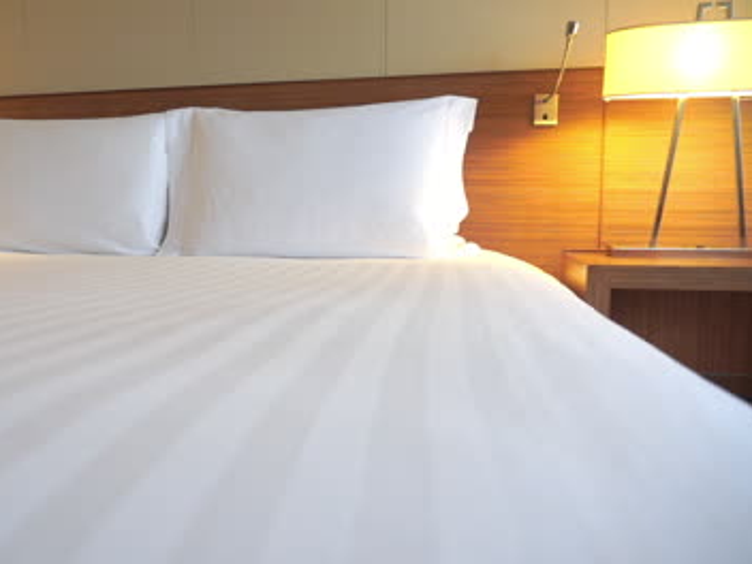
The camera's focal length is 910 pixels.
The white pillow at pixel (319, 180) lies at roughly 7.5 feet from the camera.
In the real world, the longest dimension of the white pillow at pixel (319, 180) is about 2.4 feet.
